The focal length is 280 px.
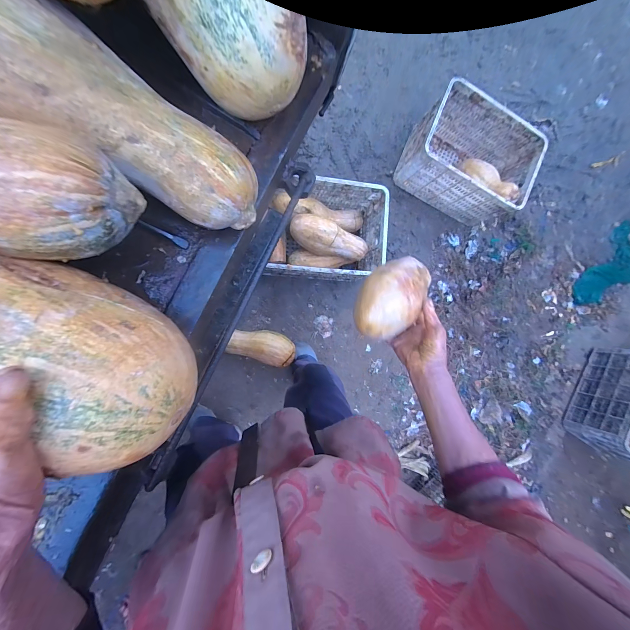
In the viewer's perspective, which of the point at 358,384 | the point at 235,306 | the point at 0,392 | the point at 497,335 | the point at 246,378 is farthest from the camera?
the point at 497,335

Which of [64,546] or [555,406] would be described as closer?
[64,546]

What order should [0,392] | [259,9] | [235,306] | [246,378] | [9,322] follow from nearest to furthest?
[0,392] → [9,322] → [259,9] → [235,306] → [246,378]

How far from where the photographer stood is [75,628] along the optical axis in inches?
8.73

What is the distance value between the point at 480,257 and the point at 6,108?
5.648ft

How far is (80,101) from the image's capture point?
0.21m

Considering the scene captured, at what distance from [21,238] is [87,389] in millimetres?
111

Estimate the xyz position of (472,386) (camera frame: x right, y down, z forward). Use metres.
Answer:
(0.869, 0.395, 1.532)

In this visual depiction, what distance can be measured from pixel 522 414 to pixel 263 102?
6.092ft

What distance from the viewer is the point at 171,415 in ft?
0.70

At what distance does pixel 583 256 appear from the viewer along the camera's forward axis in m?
1.61

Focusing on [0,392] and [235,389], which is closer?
[0,392]

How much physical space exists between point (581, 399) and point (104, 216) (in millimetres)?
2170

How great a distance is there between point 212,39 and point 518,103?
1.89 metres

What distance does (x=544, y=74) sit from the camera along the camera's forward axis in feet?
4.85

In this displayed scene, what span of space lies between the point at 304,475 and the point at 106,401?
18.4cm

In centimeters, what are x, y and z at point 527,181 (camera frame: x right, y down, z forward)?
(94.0, -58.9, 122.8)

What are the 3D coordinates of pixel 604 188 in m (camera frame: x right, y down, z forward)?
(1.709, -0.745, 1.640)

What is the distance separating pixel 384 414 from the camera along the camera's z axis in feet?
4.67

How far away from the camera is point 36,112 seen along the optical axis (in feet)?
0.68

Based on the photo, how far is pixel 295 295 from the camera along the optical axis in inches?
50.65

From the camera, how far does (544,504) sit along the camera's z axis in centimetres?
154.6
